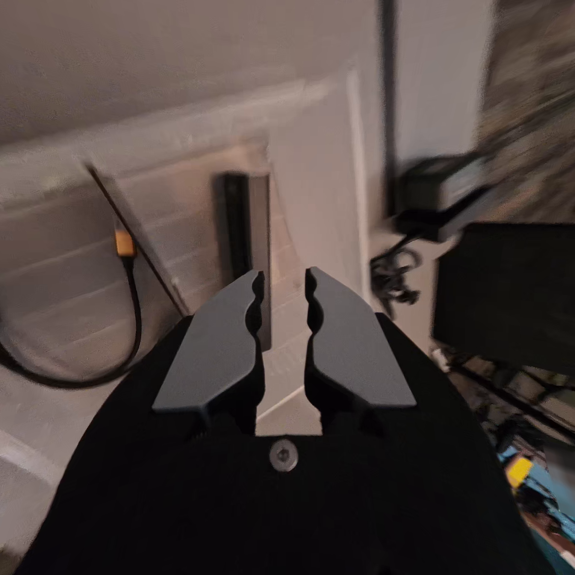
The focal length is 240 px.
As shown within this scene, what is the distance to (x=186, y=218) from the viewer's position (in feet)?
0.695

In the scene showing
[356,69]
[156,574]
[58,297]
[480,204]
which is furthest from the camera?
[480,204]

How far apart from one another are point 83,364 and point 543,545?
22.631 ft

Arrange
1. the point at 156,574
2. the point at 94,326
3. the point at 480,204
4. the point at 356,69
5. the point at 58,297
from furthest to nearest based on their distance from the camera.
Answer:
1. the point at 480,204
2. the point at 356,69
3. the point at 94,326
4. the point at 58,297
5. the point at 156,574

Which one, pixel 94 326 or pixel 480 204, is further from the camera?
pixel 480 204

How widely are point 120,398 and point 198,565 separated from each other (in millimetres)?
44

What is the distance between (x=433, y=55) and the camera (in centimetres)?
27.0

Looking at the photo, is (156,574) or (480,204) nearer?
(156,574)

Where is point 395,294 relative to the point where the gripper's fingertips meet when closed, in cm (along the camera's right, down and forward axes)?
(18.5, 2.0, 26.5)

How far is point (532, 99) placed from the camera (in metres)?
1.569

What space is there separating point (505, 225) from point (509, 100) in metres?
1.677

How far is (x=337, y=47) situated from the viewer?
0.719 ft

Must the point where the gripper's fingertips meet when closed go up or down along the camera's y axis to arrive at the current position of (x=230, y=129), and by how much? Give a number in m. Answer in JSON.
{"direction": "up", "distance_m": 0.126}

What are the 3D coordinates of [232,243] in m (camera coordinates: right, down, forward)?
(-0.052, -0.042, 0.230)

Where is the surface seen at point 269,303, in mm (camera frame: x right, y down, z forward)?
(-17, 16, 233)

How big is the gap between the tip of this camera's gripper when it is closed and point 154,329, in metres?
0.166

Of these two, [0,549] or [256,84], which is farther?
[0,549]

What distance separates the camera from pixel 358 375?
71mm

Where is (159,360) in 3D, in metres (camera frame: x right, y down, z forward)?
(-0.041, 0.023, 0.077)

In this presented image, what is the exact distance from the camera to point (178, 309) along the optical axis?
0.239 m

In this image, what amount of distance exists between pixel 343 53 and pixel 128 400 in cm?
30.9

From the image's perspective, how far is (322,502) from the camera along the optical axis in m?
0.044

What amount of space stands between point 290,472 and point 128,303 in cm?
22.1

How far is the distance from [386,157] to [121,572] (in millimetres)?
359

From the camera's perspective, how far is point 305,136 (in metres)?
0.237

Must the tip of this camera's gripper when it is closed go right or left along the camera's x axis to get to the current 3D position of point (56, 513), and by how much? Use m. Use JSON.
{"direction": "left", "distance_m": 0.043}

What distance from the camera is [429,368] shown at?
0.073 metres
